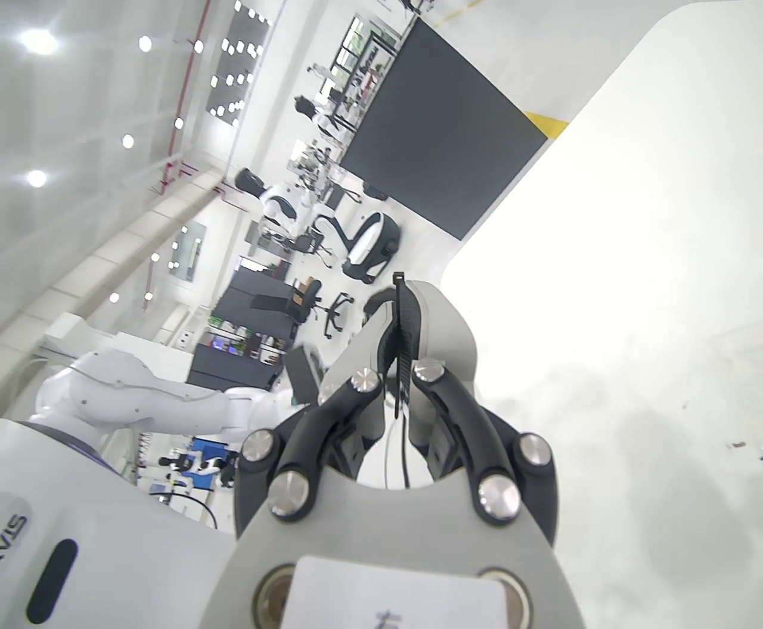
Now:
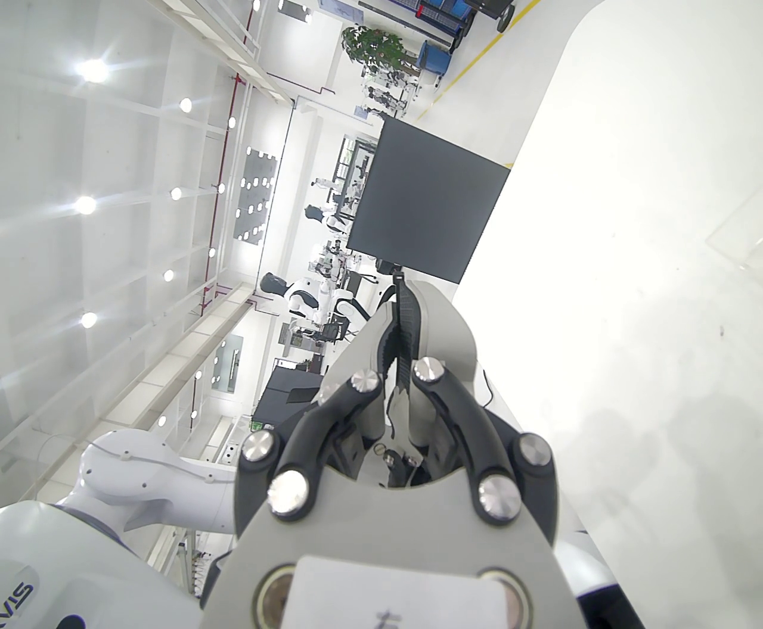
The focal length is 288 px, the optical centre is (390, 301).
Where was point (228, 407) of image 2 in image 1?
[185, 295]
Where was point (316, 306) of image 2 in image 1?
[293, 217]
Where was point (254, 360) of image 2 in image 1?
[216, 253]
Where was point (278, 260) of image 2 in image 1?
[254, 149]
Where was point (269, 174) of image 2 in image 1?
[257, 40]
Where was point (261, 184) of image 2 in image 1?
[246, 52]
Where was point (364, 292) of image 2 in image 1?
[344, 209]
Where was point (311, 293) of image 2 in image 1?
[290, 201]
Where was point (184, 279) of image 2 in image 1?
[145, 149]
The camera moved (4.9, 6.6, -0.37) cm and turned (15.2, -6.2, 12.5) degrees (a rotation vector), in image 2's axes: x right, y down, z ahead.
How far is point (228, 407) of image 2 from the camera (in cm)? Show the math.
Match in image 1: (185, 295)
Lens distortion: too large to triangulate
Depth ~ 620.3 cm
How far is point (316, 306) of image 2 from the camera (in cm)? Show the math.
Match in image 1: (293, 217)
Lens distortion: small
Without the rotation = (293, 217) rotated by (-15.2, 6.2, -12.5) degrees = (322, 315)
Disparity in y = 315 - 306 = 9 px, too small to triangulate
Depth ~ 309.5 cm
